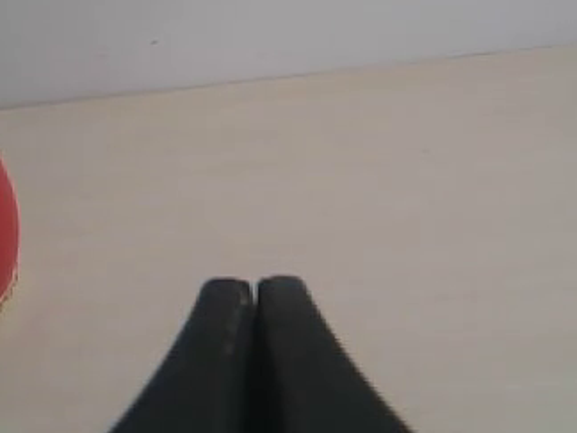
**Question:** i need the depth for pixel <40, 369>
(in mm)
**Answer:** 433mm.

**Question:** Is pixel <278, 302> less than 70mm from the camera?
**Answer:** No.

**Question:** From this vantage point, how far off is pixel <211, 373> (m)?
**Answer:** 0.092m.

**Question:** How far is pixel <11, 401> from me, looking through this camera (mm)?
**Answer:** 415mm.

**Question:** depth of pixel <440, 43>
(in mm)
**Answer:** 701mm.

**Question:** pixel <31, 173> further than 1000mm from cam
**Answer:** No.

